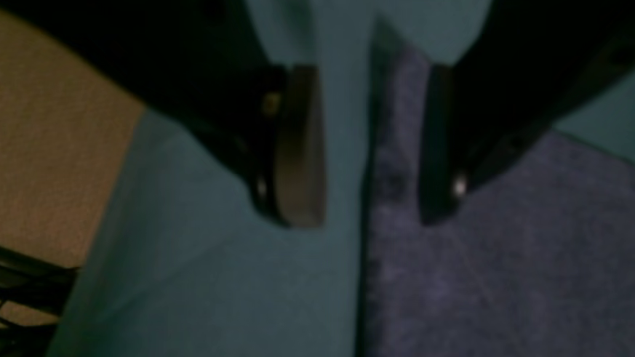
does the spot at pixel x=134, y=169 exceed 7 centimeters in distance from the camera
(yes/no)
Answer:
Yes.
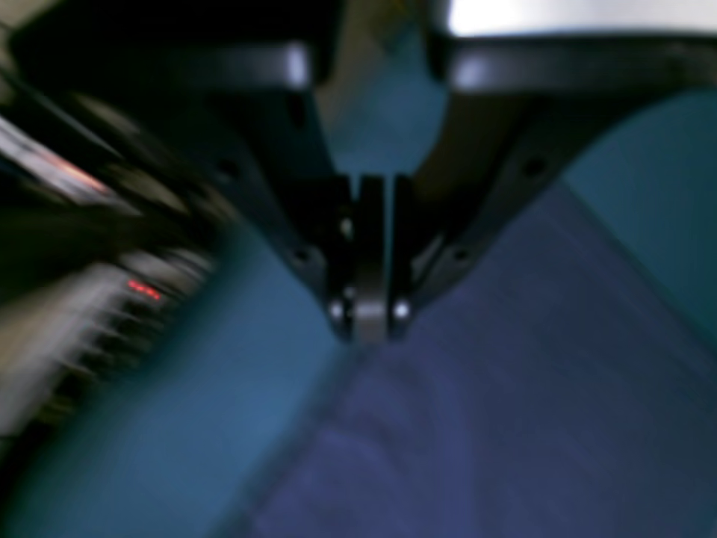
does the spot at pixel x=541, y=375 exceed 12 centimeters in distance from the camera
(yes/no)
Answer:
Yes.
